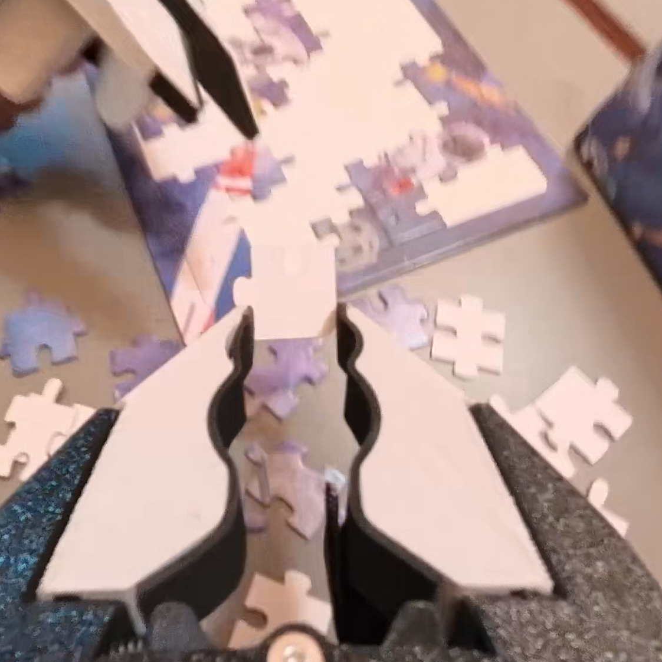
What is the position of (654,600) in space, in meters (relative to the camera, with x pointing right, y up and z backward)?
(0.041, -0.035, -0.062)

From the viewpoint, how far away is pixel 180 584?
2.50 inches

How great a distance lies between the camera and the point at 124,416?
8.8 cm

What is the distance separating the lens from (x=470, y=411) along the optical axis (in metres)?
0.094

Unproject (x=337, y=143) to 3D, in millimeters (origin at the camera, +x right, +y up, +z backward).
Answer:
(2, 98, -261)

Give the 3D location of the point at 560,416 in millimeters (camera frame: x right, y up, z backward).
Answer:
(95, -37, -205)

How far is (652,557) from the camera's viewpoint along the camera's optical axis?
184 millimetres

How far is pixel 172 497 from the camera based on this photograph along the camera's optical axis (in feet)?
0.237

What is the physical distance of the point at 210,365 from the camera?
104 millimetres

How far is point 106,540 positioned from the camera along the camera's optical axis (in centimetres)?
6.5

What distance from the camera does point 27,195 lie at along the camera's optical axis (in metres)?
0.233

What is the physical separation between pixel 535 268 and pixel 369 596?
7.82 inches

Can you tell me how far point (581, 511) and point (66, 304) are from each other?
21.3 centimetres

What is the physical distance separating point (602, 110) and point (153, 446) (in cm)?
26.7

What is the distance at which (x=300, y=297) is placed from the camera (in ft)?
0.499
